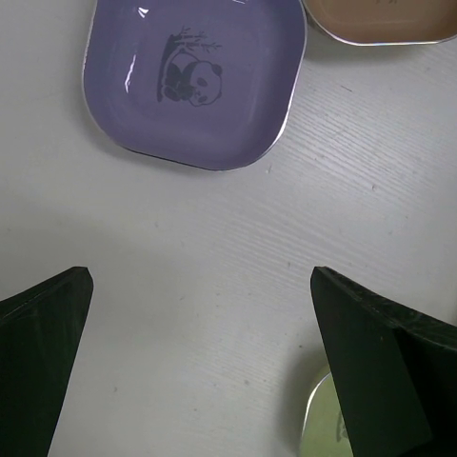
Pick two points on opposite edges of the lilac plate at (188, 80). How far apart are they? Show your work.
True size ~ 14.5 cm
Edge pixels: (84, 84), (294, 84)
Size in pixels = 294 - 84 = 210 px
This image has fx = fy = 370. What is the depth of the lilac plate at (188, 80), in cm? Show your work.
Distance = focal length * true size / size in pixels = 370 * 14.5 / 210 = 25.5 cm
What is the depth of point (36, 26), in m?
0.27
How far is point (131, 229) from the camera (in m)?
0.30
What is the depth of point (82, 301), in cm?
14.2
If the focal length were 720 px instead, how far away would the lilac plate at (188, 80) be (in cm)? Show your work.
Distance = focal length * true size / size in pixels = 720 * 14.5 / 210 = 49.7 cm
